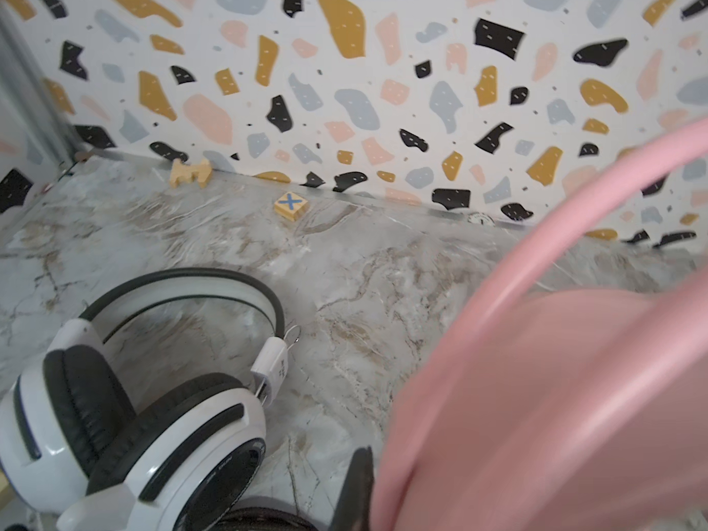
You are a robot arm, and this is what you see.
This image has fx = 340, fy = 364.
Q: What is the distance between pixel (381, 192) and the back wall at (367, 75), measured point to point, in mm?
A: 153 mm
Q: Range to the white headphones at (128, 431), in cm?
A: 20.2 cm
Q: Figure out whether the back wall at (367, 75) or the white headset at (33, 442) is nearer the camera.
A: the white headset
